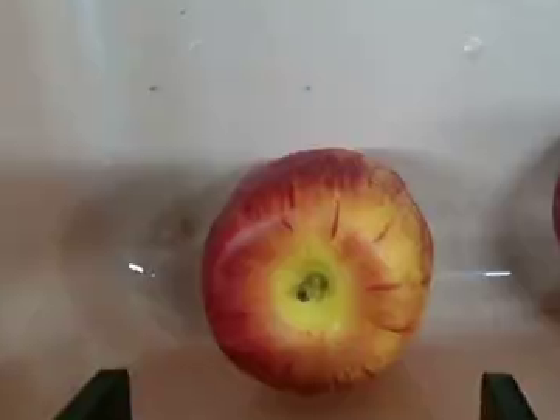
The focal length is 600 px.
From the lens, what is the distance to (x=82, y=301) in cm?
23.1

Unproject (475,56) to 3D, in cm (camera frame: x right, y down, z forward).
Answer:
(6.6, -5.2, 19.5)

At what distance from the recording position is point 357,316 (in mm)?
160

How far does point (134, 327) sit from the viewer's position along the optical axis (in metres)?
0.229

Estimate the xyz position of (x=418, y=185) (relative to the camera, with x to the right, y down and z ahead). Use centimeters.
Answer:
(4.9, -0.9, 20.9)

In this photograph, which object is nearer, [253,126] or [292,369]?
[292,369]

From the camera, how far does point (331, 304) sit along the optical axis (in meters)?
0.161

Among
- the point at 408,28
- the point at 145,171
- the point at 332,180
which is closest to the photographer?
the point at 332,180

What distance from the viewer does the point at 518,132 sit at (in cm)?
20.0

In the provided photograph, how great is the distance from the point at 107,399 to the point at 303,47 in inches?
4.93

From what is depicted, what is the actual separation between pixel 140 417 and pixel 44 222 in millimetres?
84

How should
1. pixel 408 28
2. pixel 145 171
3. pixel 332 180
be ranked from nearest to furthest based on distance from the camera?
pixel 332 180 → pixel 408 28 → pixel 145 171

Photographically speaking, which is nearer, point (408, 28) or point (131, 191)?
point (408, 28)

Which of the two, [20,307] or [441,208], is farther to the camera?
[20,307]

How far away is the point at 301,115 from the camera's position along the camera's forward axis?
20.7 centimetres

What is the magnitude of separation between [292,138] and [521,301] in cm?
10.2

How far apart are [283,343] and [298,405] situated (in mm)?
30

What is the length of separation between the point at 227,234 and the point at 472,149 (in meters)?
0.093

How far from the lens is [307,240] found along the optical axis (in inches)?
6.22

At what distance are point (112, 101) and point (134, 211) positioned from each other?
1.56 inches

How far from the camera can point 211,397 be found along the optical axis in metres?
0.193

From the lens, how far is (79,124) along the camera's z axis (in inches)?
8.53

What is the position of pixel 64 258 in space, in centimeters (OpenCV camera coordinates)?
(-7.8, 1.7, 23.0)
